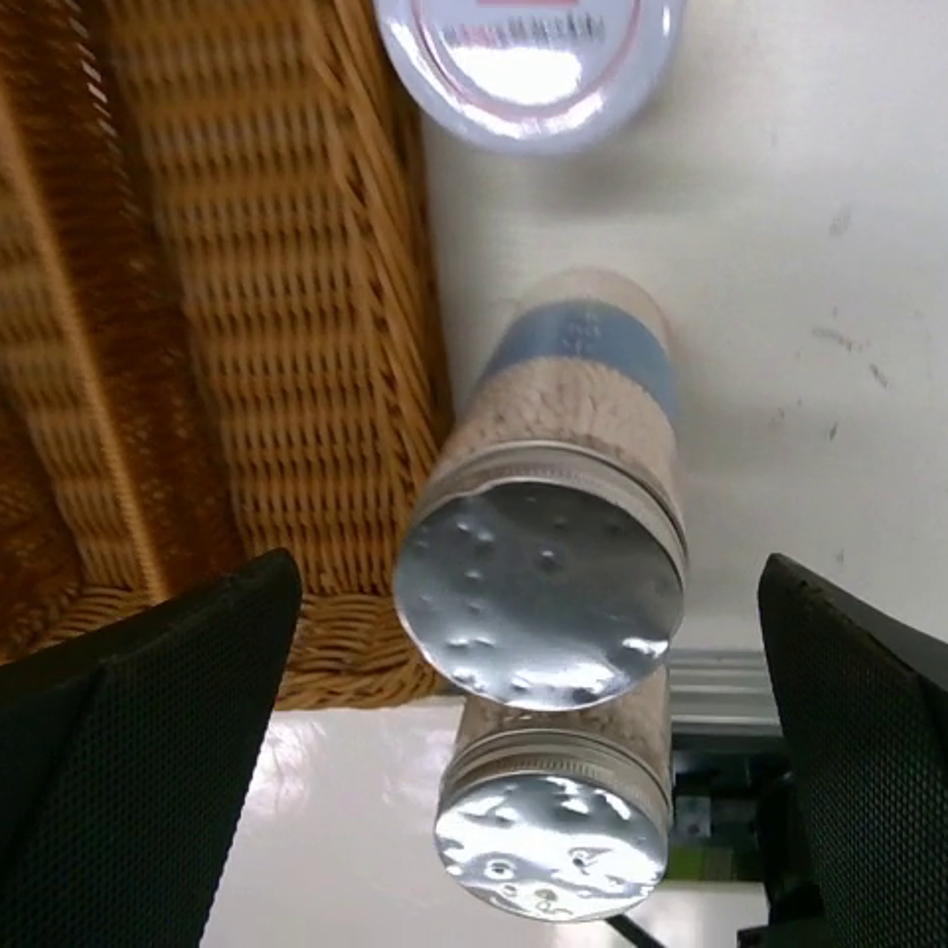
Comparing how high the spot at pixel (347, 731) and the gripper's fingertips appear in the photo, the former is lower.
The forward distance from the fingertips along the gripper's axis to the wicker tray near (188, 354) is 13 cm.
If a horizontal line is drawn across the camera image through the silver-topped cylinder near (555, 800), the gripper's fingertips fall above it.
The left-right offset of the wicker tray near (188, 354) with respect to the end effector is 13 cm to the left.
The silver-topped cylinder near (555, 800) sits 6 cm from the gripper's fingertips.
